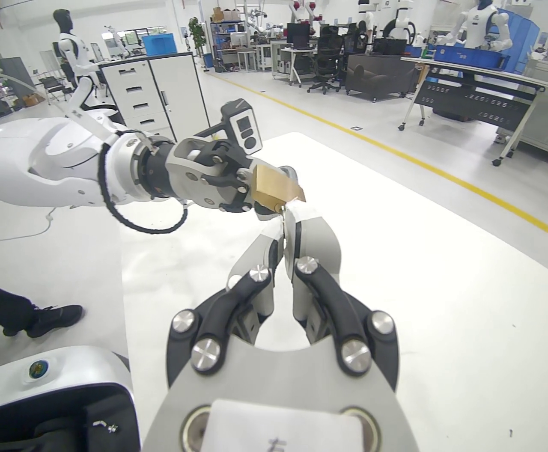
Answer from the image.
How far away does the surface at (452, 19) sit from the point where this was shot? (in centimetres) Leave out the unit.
387.7
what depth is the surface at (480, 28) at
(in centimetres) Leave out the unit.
195.2
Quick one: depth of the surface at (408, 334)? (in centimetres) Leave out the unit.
24.8
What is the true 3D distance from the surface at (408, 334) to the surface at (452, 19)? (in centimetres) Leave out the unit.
669.2
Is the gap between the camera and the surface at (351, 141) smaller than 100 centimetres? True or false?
false
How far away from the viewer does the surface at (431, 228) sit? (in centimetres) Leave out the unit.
36.6
